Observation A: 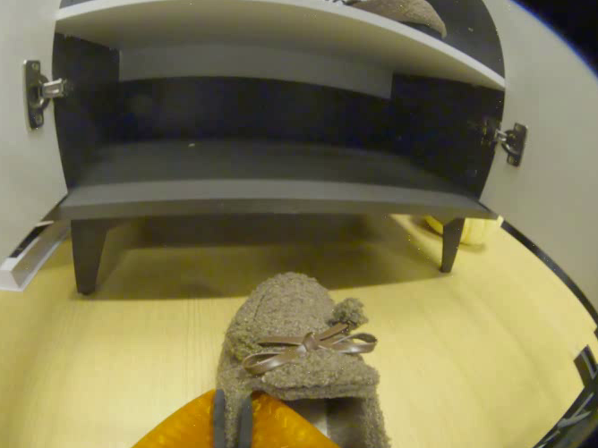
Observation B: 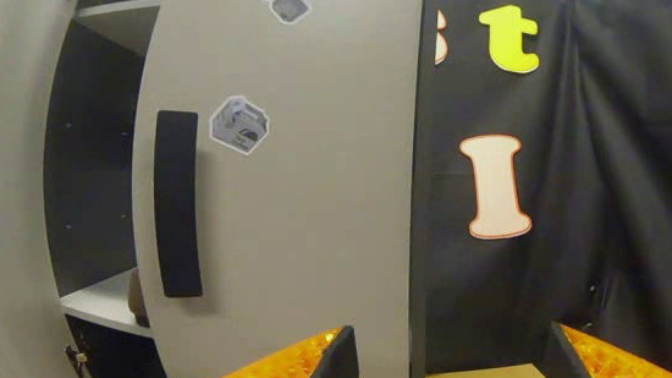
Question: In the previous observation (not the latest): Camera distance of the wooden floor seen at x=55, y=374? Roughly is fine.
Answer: Around 14cm.

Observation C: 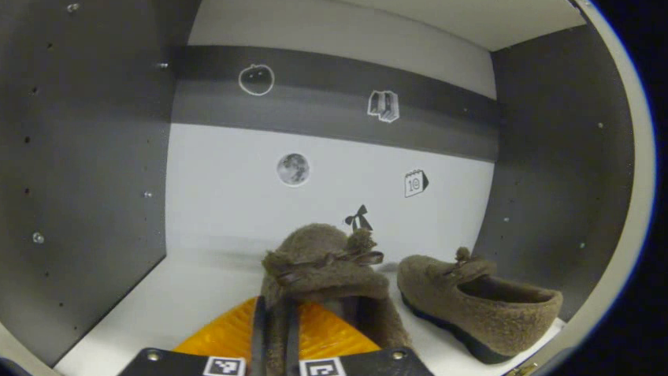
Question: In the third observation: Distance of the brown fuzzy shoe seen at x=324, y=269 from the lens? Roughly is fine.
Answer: Around 14cm.

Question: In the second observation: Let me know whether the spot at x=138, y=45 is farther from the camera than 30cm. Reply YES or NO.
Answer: YES

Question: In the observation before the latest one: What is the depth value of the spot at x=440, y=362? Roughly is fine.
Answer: It's roughly 96cm from the lens.

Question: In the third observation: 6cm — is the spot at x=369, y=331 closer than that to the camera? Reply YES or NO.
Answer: NO

